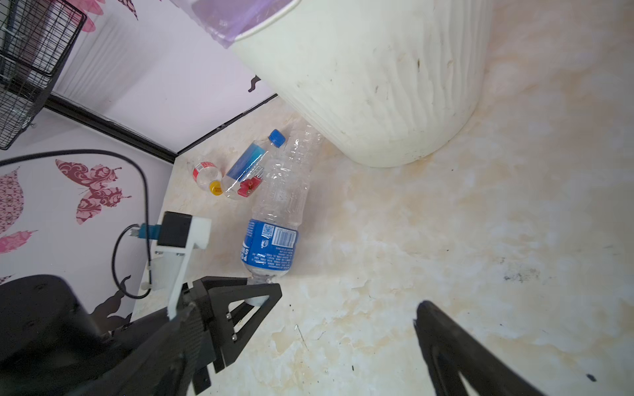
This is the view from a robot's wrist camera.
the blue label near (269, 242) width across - 5.9 centimeters
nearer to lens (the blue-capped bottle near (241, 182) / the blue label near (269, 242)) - The blue label
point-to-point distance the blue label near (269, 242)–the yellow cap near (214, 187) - 32.8 centimeters
